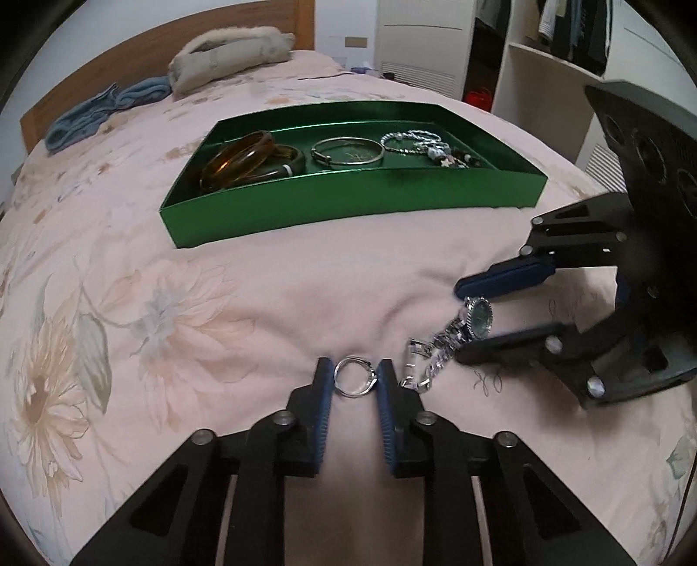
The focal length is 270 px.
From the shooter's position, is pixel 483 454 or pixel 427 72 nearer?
pixel 483 454

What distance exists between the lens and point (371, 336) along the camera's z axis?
4.56 inches

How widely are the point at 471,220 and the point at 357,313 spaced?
0.114 meters

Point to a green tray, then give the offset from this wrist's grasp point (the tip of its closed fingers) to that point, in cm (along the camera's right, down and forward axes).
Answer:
(348,205), offset (-0.4, -9.1, 3.0)

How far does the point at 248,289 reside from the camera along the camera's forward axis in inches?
5.01

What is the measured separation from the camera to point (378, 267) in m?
0.140

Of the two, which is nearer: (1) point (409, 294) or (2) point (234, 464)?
(2) point (234, 464)

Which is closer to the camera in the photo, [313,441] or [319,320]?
[313,441]

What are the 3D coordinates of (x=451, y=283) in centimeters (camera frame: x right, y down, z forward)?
(5.1, -0.7, 13.6)

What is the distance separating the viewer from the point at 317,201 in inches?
6.02

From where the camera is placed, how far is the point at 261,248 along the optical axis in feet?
0.478

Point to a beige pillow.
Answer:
(226,52)

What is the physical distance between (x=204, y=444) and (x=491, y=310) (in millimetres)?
135

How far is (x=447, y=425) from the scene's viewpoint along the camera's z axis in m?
0.072

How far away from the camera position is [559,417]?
92mm

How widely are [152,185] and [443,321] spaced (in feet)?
0.966

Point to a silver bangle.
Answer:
(346, 150)

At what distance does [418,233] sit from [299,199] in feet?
0.244

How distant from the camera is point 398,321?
121mm

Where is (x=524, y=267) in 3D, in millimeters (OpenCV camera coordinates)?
(88, -15, 119)

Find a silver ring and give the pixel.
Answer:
(354, 382)
